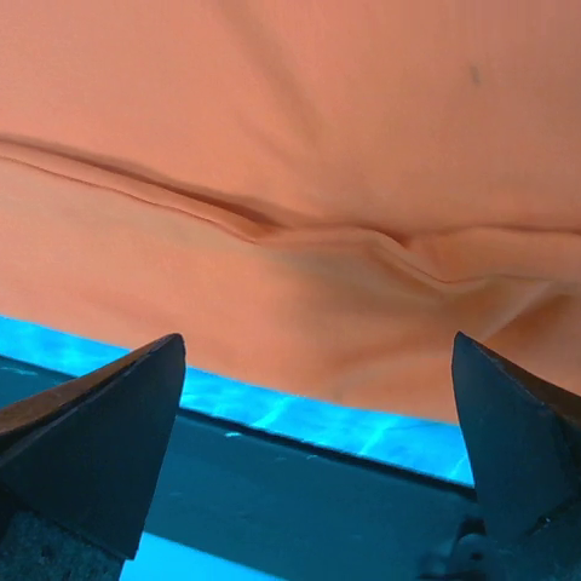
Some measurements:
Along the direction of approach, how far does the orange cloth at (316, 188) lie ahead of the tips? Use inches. 1.9 inches
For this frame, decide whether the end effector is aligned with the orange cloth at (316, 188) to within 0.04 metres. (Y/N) Y
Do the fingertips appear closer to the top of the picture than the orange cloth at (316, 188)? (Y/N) N
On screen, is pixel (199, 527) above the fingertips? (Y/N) N
